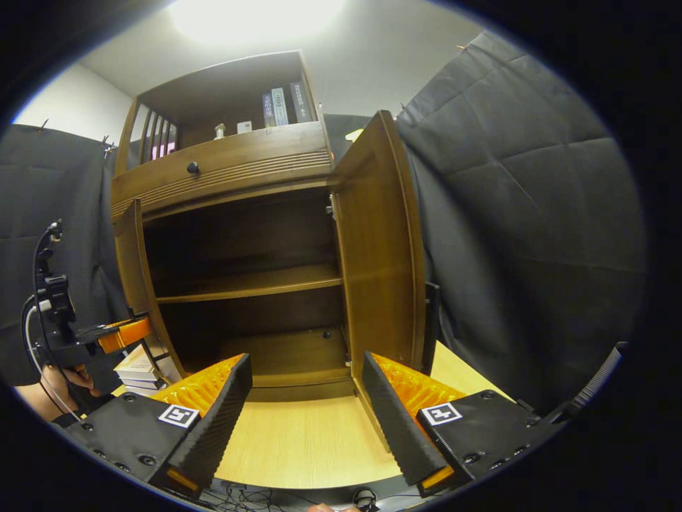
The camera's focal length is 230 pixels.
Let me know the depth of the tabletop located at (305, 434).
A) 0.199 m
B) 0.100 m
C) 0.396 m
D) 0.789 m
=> C
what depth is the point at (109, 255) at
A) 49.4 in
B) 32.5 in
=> B
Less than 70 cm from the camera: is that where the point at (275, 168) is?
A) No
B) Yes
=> B
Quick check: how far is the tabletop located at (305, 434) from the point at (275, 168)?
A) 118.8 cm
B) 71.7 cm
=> B
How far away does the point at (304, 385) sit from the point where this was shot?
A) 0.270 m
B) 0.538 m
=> B
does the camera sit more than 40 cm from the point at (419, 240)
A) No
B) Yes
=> A
